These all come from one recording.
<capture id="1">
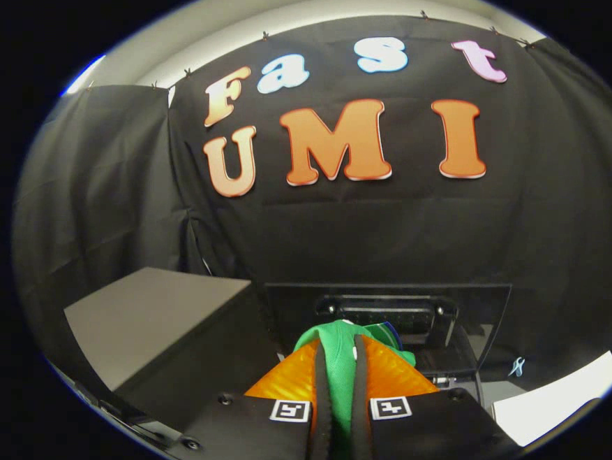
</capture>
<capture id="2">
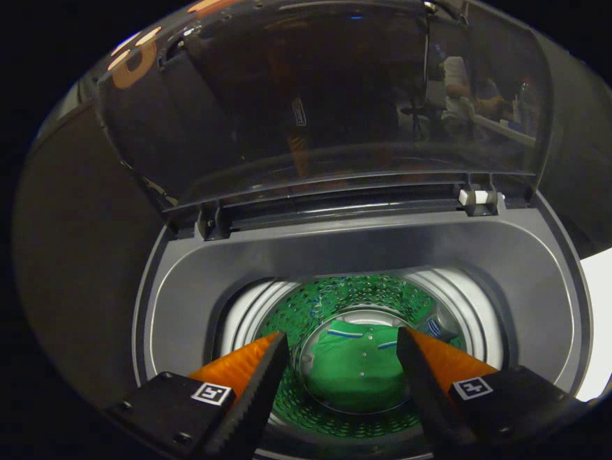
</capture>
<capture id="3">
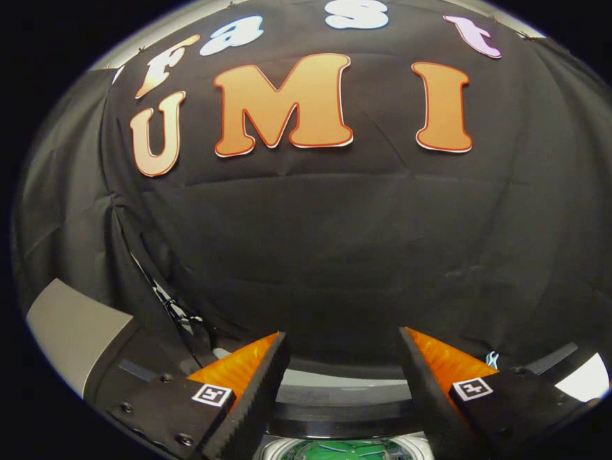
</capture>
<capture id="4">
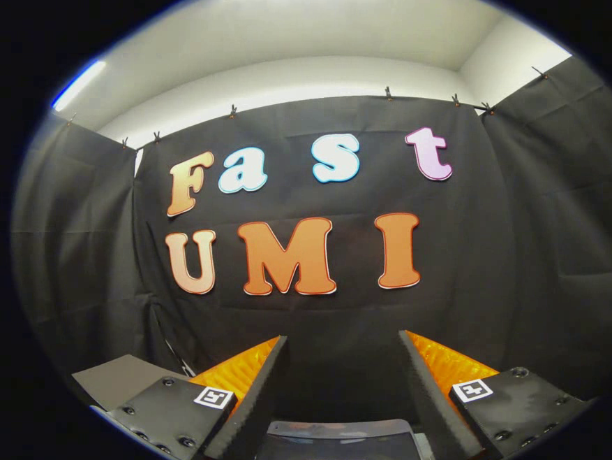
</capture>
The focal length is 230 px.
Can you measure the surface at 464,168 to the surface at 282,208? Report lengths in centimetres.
82.8
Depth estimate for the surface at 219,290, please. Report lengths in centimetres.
87.2
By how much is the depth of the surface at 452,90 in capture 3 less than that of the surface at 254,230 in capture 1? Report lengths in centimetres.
54.6
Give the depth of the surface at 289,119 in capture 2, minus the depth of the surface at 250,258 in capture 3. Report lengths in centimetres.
-52.8
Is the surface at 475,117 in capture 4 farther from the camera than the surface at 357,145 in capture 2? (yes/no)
yes
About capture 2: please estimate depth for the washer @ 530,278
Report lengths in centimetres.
11.3
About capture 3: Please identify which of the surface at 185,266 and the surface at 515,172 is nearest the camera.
surface at 515,172
